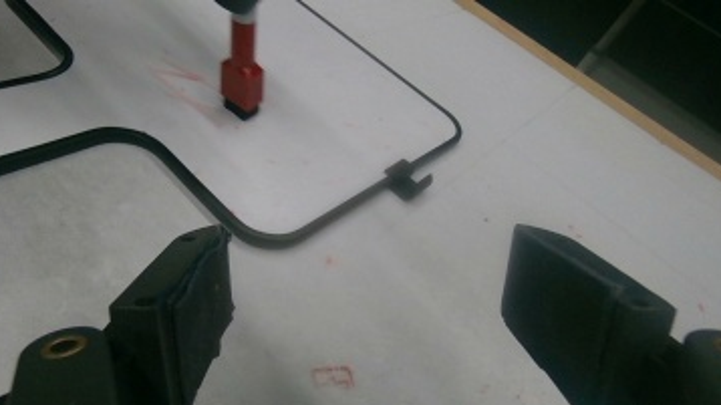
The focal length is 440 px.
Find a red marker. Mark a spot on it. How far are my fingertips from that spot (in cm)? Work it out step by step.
Where the fingertips would meet: at (368, 267), depth ≈ 11.2 cm
Red marker: at (240, 69), depth ≈ 18.2 cm
Forward = object depth - fingertip depth = 18.2 - 11.2 = 7.0 cm
Right of the fingertips ≈ -4.8 cm
Down from the fingertips ≈ -7.8 cm
Distance = sqrt(forward^2 + right^2 + down^2) = sqrt(7.0^2 + (-4.8)^2 + (-7.8)^2) = 11.5 cm
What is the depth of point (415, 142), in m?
0.230
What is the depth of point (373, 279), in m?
0.171
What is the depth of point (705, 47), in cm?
123.7
